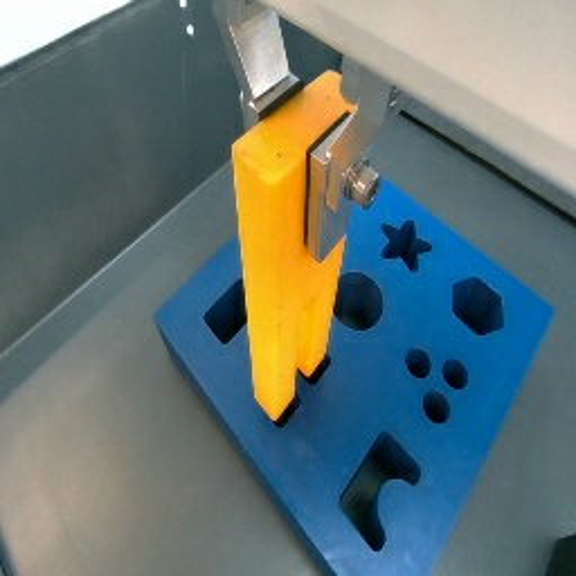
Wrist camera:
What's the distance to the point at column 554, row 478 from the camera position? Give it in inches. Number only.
10.5
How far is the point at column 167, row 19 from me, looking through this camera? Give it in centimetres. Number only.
33.5
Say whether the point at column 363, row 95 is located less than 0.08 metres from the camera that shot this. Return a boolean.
false
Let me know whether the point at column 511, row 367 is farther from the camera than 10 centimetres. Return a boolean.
true
